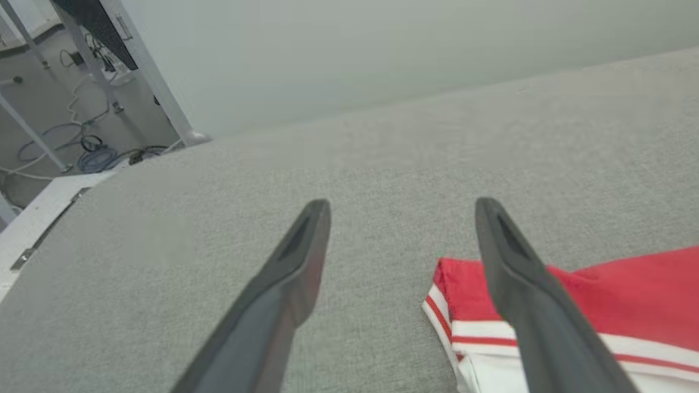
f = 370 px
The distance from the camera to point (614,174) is 27 cm.
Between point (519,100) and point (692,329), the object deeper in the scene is point (519,100).
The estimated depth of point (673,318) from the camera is 18 cm.
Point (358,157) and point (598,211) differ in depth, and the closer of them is point (598,211).
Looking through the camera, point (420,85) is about 66 cm away.
